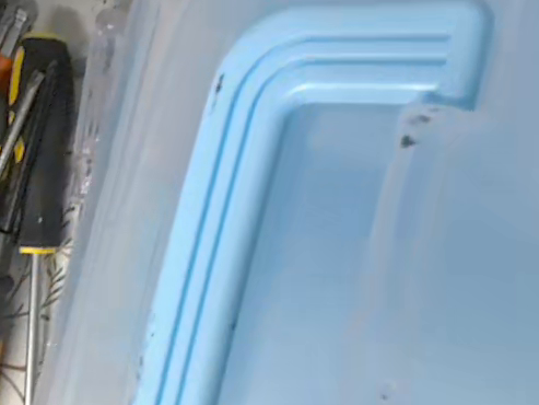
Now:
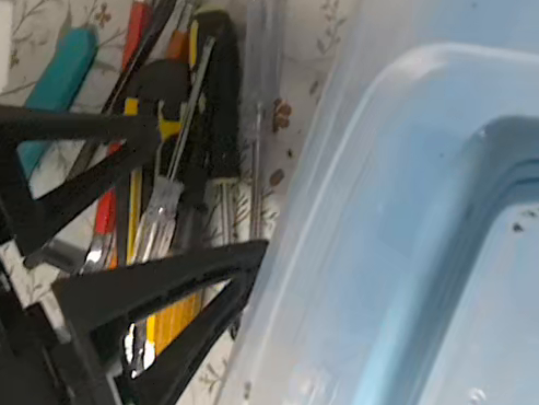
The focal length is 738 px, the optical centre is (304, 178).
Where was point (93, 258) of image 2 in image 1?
out of view
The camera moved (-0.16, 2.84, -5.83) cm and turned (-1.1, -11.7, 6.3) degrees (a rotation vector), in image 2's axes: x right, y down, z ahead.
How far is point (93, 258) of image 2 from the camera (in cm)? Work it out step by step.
In image 1: out of view, so can't triangulate
Depth by eye ≈ 43.6 cm
